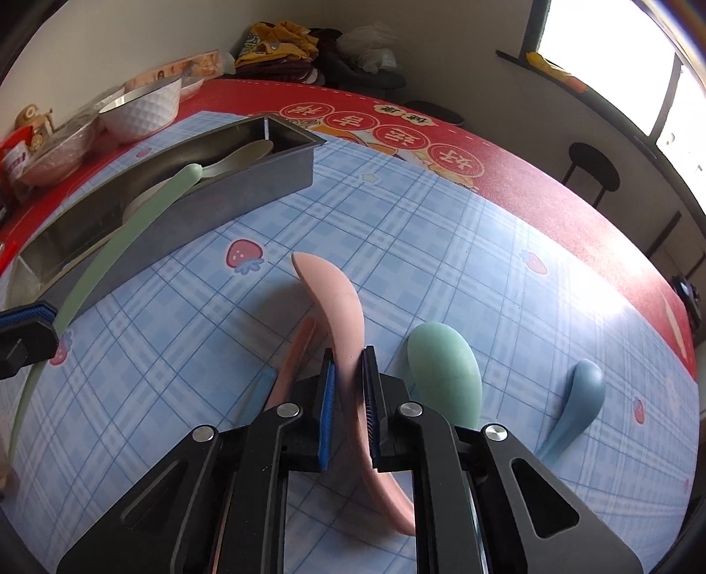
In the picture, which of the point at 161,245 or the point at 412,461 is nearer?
the point at 412,461

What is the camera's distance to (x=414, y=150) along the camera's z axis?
10.72 inches

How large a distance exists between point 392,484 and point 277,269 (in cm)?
13.0

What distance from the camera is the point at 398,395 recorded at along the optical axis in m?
0.089

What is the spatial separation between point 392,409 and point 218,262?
0.443 ft

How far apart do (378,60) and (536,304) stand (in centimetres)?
92.9

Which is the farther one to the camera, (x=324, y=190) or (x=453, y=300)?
(x=324, y=190)

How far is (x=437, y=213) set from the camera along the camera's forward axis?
20.6cm

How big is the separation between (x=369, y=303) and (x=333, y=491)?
99 millimetres

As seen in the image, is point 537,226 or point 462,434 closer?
point 462,434

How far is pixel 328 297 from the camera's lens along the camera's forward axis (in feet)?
0.376

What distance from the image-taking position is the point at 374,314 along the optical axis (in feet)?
0.487

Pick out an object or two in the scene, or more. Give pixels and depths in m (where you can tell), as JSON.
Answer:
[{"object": "green spoon", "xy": [446, 371], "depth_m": 0.115}, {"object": "blue spoon", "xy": [574, 398]}, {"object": "pink spoon", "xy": [338, 296], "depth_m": 0.115}, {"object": "blue chopstick", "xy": [260, 389], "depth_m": 0.118}, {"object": "pink chopstick", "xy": [296, 353], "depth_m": 0.127}]

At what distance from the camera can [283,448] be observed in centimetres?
6.7

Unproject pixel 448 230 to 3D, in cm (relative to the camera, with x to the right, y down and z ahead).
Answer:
(7.7, -4.8, 19.6)

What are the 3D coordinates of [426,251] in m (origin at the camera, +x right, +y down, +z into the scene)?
(0.054, -0.029, 0.180)

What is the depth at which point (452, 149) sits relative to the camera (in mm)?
293

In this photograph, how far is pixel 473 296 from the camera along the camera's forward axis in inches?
6.38
